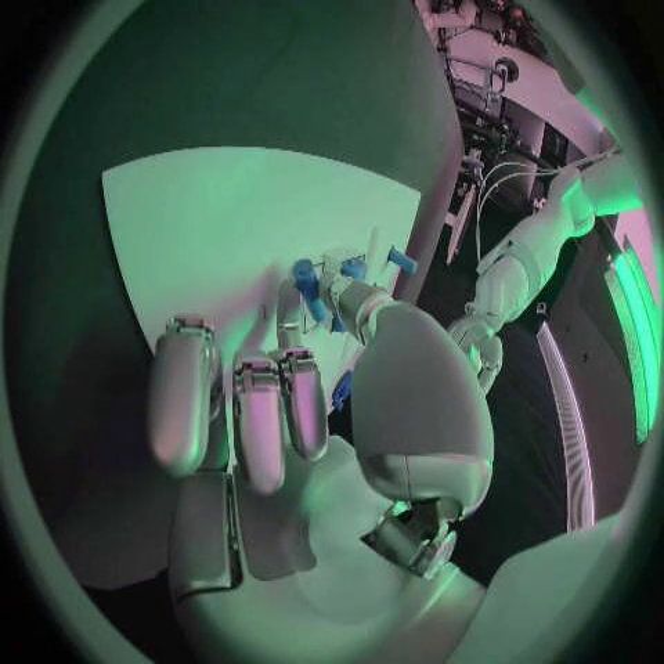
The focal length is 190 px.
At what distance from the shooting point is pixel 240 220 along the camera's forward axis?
92 mm

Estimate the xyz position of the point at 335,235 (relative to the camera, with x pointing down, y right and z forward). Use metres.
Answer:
(-0.071, 0.007, 0.162)

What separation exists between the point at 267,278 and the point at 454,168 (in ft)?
2.086

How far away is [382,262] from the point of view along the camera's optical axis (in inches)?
10.29

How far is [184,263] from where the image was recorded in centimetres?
7.7

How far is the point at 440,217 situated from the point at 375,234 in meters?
0.446

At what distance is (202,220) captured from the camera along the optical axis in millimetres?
76

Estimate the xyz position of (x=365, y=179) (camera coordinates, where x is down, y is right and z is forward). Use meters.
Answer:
(-0.122, 0.038, 0.159)

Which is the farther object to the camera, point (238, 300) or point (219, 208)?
point (238, 300)

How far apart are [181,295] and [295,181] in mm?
91

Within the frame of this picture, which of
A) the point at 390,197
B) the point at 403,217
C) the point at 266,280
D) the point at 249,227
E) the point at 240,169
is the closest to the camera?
the point at 240,169

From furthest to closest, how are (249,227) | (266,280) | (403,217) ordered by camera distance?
1. (403,217)
2. (266,280)
3. (249,227)

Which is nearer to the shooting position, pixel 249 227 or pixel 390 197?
pixel 249 227

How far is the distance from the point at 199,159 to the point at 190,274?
48 millimetres

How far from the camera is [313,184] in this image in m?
0.120

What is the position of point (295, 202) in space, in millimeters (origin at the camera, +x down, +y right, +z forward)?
(-72, -23, 116)

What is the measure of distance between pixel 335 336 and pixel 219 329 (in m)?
0.164

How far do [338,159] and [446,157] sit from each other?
0.403 meters

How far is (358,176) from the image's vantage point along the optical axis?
0.150m

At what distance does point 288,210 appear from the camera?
0.115 meters

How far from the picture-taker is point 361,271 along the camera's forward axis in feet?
0.542

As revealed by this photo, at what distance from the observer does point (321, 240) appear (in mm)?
152

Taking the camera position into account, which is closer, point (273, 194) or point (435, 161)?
point (273, 194)
